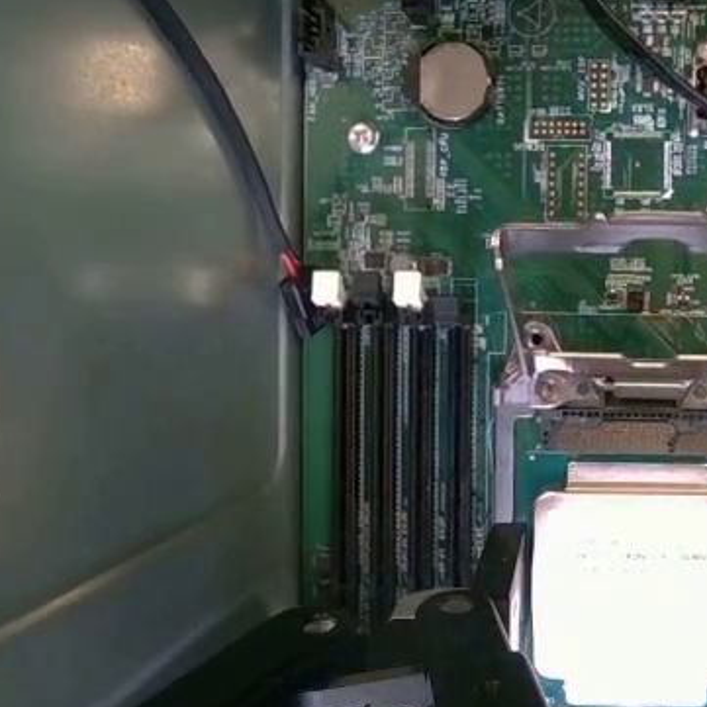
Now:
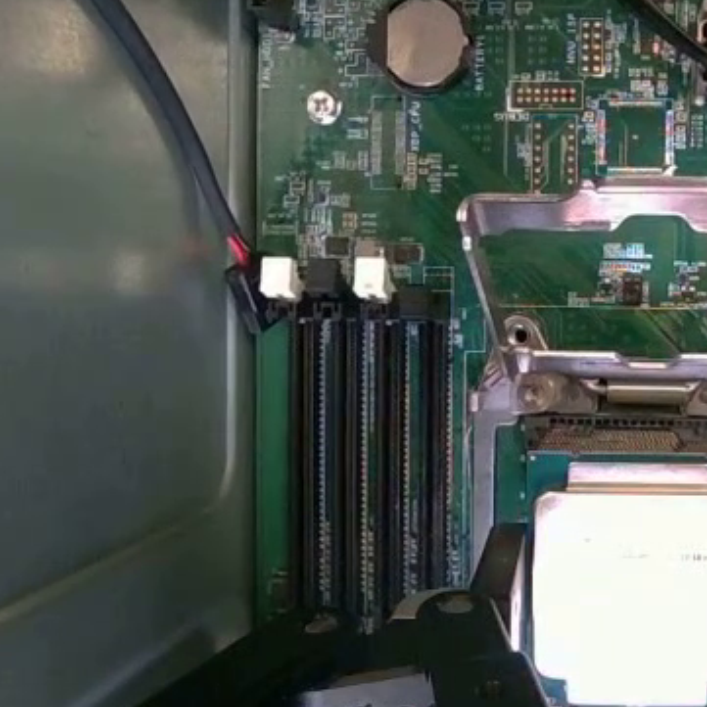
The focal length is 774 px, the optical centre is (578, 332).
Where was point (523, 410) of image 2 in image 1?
[540, 404]
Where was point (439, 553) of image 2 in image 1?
[465, 530]
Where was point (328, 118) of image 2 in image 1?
[367, 147]
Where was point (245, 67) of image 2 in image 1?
[294, 103]
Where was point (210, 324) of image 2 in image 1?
[265, 329]
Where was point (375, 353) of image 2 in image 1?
[408, 354]
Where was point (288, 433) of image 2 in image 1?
[332, 425]
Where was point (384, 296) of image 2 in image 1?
[419, 305]
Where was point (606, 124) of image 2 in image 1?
[612, 153]
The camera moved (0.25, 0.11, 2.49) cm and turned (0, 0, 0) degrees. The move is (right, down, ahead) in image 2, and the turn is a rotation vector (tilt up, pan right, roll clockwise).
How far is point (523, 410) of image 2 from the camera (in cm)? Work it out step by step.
Match in image 1: (540, 404)
Lens distortion: small
Without the rotation = (540, 404) rotated by (0, 0, 0) degrees = (540, 404)
Shift in x = 540 − 523 = 17 px
Pixels from centre = 540 − 578 = -38 px
Depth = (focal length × move right − pixels from centre × move ahead) / shift = (774 × 0.25 − (-38) × 2.49) / 17 = (193.5 − (-94.62)) / 17 = 288.12 / 17 = 16.9 cm
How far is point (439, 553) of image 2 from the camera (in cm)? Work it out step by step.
Match in image 1: (465, 530)
Lens distortion: small
Without the rotation = (465, 530) rotated by (0, 0, 0) degrees = (465, 530)
Shift in x = 465 − 439 = 26 px
Pixels from centre = 465 − 578 = -113 px
Depth = (focal length × move right − pixels from centre × move ahead) / shift = (774 × 0.25 − (-113) × 2.49) / 26 = (193.5 − (-281.37)) / 26 = 474.87 / 26 = 18.3 cm
